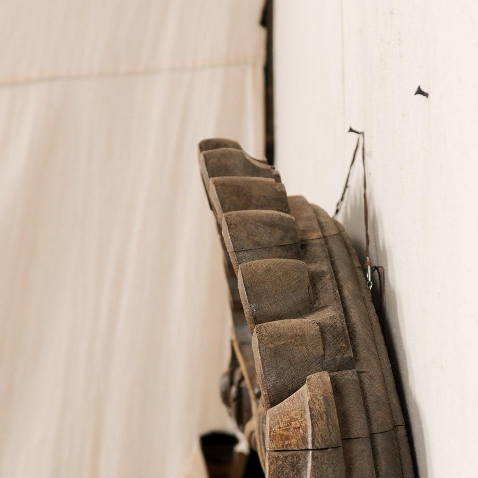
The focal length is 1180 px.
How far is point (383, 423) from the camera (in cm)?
91.2
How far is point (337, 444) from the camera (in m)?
0.870
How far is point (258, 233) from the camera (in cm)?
101.1
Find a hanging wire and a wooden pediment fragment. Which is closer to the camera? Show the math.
Hanging wire: pixel (367, 233), depth ≈ 103.0 cm
Wooden pediment fragment: pixel (319, 419), depth ≈ 86.7 cm
Depths: 86.7 < 103.0
Answer: wooden pediment fragment
